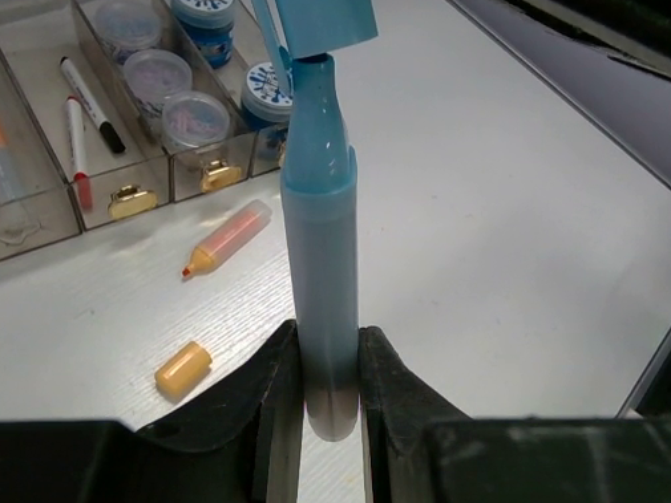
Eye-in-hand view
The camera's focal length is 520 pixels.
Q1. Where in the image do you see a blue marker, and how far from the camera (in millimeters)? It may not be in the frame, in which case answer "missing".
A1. x=319, y=243, 99 mm

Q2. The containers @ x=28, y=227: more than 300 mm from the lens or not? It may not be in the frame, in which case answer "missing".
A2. Yep

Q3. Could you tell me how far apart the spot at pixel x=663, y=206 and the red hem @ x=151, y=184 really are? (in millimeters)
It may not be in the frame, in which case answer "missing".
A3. missing

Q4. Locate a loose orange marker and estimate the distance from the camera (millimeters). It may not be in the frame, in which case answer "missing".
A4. x=227, y=238, 460 mm

